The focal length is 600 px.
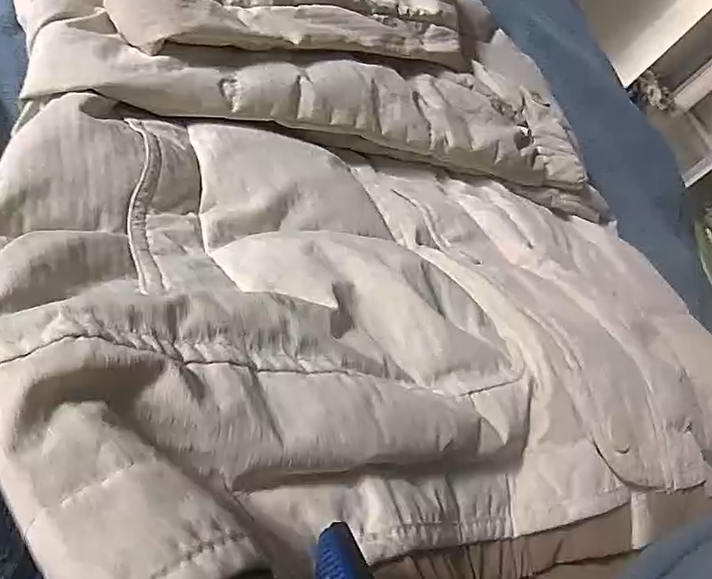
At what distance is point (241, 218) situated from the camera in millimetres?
262

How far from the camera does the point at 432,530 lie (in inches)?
6.85

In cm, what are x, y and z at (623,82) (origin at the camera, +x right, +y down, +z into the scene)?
(138.0, -104.6, 264.8)

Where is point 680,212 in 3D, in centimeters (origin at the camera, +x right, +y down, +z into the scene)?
(47.4, -12.6, 76.5)

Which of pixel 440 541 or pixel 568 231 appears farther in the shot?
pixel 568 231

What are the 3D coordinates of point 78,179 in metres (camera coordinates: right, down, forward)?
(-0.110, -0.048, 0.224)

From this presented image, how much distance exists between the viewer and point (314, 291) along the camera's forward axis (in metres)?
0.217

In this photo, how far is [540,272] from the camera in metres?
0.344

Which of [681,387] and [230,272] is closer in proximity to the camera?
[230,272]

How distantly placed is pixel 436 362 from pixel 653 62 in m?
2.982

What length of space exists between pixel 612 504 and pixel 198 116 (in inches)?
10.90

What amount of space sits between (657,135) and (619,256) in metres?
0.445

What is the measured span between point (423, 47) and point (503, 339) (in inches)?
10.68

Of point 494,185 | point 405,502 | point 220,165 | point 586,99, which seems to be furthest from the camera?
point 586,99

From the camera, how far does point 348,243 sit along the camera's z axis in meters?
0.252

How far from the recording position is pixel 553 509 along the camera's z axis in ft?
0.685

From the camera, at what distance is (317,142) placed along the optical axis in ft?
1.188

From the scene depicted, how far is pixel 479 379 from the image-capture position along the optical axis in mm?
222

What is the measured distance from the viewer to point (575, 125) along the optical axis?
705mm

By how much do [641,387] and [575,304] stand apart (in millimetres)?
59

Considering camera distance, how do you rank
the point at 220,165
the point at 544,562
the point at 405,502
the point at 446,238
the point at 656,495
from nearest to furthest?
1. the point at 405,502
2. the point at 544,562
3. the point at 656,495
4. the point at 220,165
5. the point at 446,238

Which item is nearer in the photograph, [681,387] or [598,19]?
[681,387]

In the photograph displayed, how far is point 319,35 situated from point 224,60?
70mm
